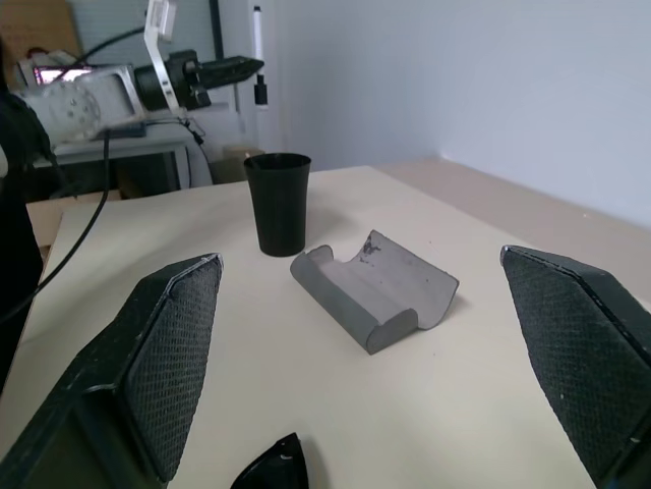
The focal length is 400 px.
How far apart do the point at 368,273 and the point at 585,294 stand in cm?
38.7

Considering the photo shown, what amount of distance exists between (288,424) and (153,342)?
0.243 metres

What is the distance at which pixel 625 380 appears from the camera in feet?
0.202

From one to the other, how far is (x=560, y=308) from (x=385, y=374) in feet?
0.867

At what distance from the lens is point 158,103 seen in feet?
1.467

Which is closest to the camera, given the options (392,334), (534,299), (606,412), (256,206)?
(606,412)

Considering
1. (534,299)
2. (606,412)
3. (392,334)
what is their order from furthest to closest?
(392,334) → (534,299) → (606,412)

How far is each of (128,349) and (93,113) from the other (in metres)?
0.438

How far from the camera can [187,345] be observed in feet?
0.253

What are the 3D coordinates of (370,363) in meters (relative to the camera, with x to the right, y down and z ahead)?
(0.042, 0.101, 0.337)

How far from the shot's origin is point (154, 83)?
0.433m

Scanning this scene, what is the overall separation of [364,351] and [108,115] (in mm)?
361

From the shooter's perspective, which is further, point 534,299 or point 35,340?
point 35,340

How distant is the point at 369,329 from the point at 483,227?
0.332m

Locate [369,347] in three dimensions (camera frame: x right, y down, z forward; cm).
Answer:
(4.1, 8.9, 34.3)

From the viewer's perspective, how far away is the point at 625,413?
0.062 metres

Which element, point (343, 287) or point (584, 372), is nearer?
point (584, 372)

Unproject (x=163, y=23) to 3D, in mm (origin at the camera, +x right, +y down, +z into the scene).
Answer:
(-165, -229, 414)

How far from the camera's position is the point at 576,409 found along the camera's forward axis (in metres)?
0.073

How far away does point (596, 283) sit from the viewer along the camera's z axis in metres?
0.072

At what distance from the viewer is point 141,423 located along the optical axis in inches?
2.38

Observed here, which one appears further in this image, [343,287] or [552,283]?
[343,287]

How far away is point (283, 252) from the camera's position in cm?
50.4
